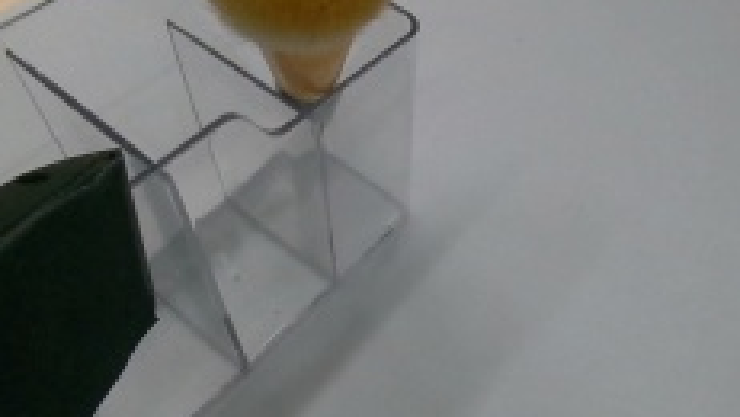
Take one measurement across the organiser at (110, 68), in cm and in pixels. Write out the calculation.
Physical size ≈ 11.6 cm
Edge pixels: (34, 7), (316, 301)
Size in pixels = √((316 − 34)² + (301 − 7)²) = 407 px
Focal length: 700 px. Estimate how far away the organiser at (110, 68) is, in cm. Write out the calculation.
Depth = focal length × physical size / size in pixels = 700 × 11.6 / 407 = 20.0 cm
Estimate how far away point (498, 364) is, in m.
0.229
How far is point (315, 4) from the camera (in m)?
0.104
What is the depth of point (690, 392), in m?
0.227
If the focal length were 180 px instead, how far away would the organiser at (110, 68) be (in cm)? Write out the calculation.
Depth = focal length × physical size / size in pixels = 180 × 11.6 / 407 = 5.1 cm
